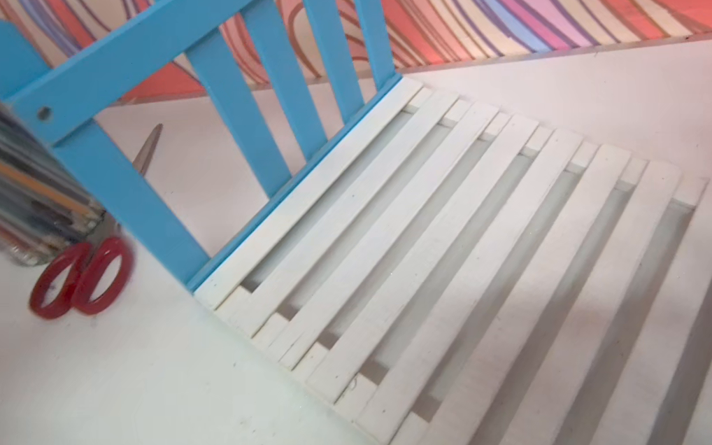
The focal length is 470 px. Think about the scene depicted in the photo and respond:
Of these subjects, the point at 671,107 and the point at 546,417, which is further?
the point at 671,107

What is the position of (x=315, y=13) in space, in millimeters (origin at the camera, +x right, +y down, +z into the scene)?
(-21, -115, 288)

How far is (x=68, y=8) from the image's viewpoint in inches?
18.30

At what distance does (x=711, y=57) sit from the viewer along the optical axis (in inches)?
12.60

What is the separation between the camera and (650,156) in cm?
28.3

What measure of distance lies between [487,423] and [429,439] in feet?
0.092

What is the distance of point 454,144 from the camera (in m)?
0.313

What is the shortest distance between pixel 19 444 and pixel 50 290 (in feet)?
0.332

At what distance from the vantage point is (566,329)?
220 millimetres

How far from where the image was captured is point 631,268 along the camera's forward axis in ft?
0.748

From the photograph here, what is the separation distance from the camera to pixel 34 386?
0.314 metres

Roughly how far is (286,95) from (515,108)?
169 millimetres

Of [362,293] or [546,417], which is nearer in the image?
[546,417]

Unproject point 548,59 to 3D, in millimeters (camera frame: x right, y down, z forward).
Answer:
(160, -125, 369)

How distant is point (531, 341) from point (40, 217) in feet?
1.083

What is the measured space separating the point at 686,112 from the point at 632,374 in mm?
198

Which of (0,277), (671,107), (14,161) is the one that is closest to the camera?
(671,107)

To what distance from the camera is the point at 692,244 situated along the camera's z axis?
0.740 ft

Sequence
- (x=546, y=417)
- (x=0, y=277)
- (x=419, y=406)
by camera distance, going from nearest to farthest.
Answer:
(x=546, y=417) < (x=419, y=406) < (x=0, y=277)

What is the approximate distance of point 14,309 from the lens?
1.182 feet

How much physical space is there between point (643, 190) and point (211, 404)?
270 millimetres

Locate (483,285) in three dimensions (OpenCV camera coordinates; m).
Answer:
(0.070, 0.032, 0.245)

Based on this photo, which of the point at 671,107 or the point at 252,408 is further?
the point at 671,107
